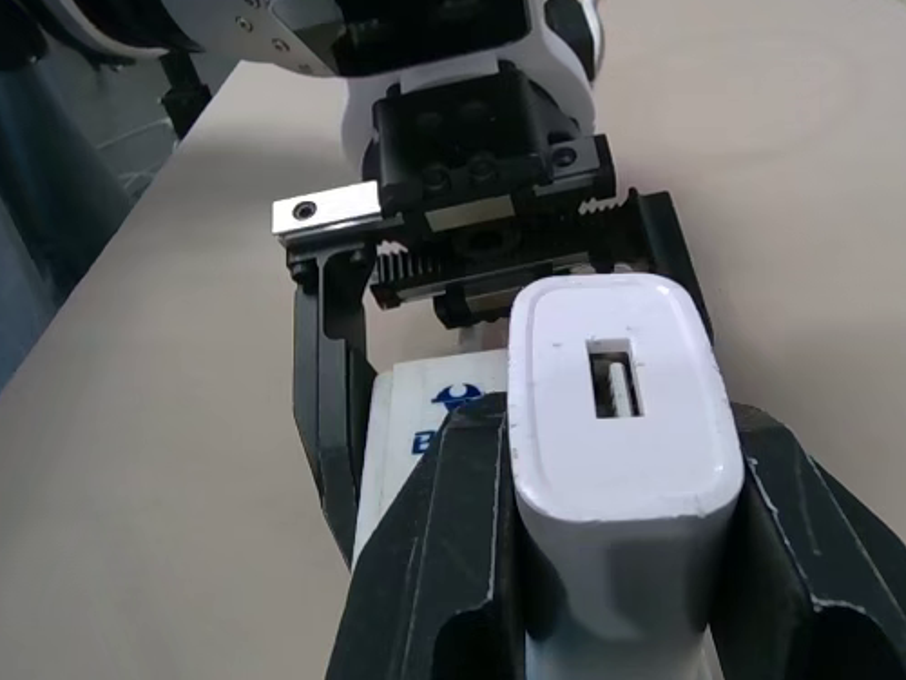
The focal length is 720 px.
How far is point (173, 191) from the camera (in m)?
0.371
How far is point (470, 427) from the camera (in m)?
0.083
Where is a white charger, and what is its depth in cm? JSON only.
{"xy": [622, 437], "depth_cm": 7.1}
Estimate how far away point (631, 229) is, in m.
0.163
